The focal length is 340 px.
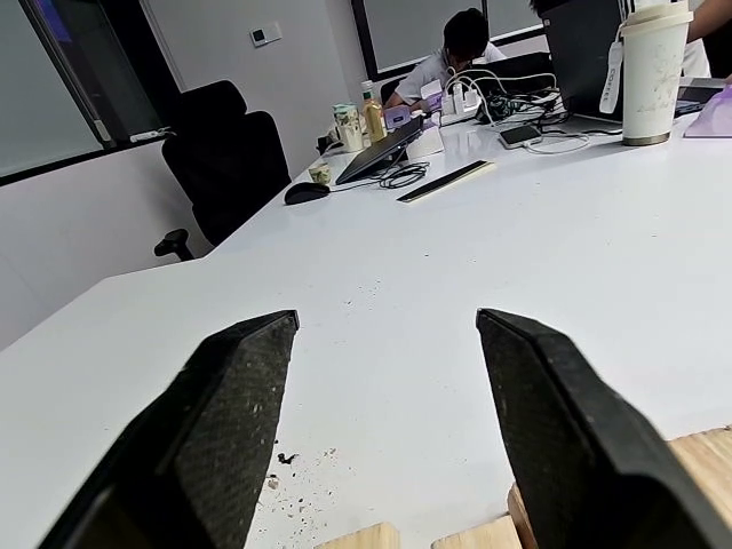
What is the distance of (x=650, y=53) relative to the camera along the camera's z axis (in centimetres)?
46.6

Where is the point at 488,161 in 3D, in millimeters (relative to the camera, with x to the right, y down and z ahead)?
(245, -287, 745)

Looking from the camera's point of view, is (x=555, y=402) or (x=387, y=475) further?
(x=387, y=475)

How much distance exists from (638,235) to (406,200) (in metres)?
0.38

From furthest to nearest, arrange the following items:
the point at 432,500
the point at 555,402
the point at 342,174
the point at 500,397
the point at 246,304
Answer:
the point at 342,174, the point at 246,304, the point at 432,500, the point at 500,397, the point at 555,402

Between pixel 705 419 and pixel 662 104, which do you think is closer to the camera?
pixel 705 419

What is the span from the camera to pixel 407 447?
0.688 feet

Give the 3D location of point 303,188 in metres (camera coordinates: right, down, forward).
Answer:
(-0.172, -0.260, 0.839)

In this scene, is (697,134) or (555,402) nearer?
(555,402)

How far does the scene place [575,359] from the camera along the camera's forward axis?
0.06 metres

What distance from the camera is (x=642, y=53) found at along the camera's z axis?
0.47 meters

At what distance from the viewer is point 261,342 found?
0.08 metres

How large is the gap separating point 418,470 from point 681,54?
2.118 feet

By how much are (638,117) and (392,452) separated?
2.041ft

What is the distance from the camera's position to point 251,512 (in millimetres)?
73

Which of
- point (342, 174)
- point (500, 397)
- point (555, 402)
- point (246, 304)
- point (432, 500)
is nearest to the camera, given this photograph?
point (555, 402)

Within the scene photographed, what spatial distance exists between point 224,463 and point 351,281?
0.36 m

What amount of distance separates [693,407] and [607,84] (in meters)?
0.59

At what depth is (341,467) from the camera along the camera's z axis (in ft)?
0.68

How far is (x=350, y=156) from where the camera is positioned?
1136 mm

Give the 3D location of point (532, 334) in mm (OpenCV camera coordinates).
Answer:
(32, 8, 70)

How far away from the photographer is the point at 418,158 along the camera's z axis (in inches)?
36.48

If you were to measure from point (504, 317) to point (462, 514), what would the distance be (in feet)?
0.44
